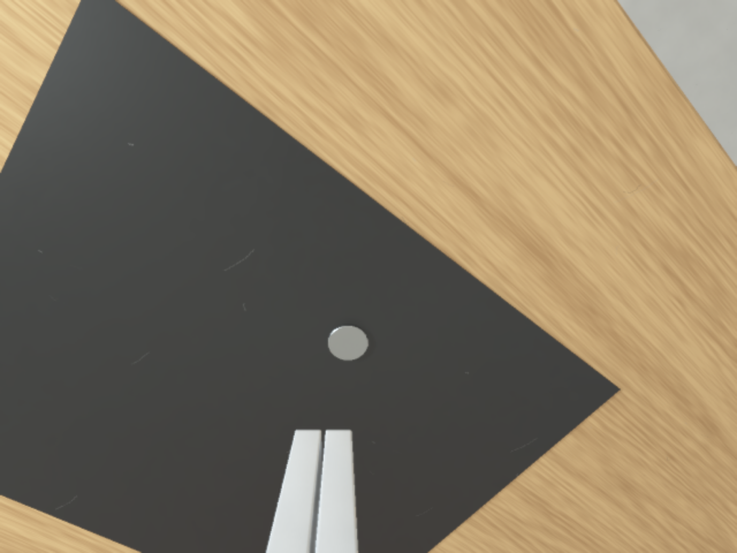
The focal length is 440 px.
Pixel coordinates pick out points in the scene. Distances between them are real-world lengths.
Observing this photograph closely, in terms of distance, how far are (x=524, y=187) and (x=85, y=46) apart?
0.167m

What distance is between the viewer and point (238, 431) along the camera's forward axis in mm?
217

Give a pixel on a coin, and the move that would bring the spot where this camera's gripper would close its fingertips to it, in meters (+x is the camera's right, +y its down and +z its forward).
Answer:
(348, 342), offset (0.002, -0.014, 0.089)

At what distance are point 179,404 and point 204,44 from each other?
0.157 meters

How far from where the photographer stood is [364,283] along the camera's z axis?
7.42 inches

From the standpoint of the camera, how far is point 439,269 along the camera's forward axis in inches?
7.37

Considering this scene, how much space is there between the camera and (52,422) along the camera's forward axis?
210mm

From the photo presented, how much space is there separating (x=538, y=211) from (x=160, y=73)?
0.153 metres

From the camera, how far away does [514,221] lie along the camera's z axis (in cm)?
18.1

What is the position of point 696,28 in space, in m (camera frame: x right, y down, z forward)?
(0.699, -0.529, 0.928)

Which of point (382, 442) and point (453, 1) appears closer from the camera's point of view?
point (453, 1)

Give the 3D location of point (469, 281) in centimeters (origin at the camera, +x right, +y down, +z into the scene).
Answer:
(4.4, 0.2, 19.0)

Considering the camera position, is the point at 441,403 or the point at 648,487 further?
the point at 648,487

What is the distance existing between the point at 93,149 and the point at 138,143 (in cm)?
1.7

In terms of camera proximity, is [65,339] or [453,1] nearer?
[453,1]

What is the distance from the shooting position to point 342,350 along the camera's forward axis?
0.199 m

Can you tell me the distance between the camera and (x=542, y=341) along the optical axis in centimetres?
20.4

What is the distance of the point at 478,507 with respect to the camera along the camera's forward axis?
24.6 centimetres
